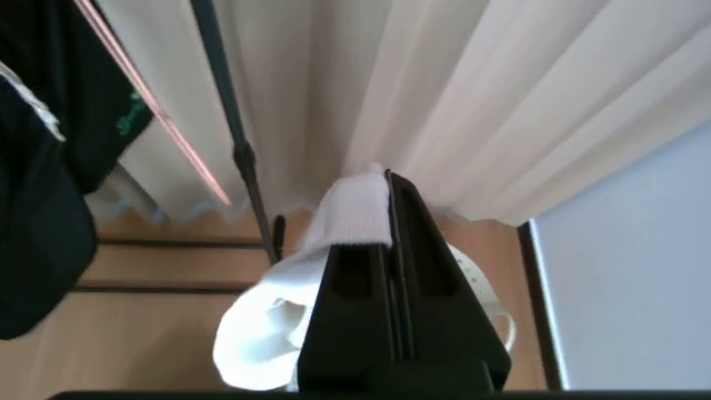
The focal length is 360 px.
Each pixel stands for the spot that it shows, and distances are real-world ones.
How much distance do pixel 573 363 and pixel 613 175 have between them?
0.633m

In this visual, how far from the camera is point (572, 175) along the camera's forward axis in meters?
1.088

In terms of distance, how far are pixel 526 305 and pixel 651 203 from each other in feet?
1.983

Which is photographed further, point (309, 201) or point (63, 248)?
point (309, 201)

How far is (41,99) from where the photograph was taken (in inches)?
19.80

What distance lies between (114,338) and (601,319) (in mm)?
1510

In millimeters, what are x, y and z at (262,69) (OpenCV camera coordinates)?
(-174, -253, 666)

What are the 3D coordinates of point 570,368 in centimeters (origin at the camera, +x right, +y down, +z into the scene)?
(72.0, 54.9, 120.2)

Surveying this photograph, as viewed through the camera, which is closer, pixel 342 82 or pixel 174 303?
pixel 342 82

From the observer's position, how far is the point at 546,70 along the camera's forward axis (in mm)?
655

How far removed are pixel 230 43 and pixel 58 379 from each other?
1135 mm

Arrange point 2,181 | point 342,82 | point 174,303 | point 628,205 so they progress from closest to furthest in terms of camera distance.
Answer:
point 2,181
point 342,82
point 628,205
point 174,303

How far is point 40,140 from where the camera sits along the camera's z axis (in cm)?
52.3

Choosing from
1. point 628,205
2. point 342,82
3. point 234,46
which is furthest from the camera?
point 628,205

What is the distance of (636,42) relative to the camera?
23.52 inches

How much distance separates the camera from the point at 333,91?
2.483 feet

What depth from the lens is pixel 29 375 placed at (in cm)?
104.7

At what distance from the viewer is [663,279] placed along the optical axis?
0.892 meters

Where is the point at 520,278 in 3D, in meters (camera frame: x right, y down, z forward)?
(0.646, 0.289, 1.411)

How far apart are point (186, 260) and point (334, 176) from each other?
0.635 meters

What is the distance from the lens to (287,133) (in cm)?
91.6

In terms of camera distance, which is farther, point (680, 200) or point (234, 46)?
point (680, 200)

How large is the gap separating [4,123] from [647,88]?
3.534 ft
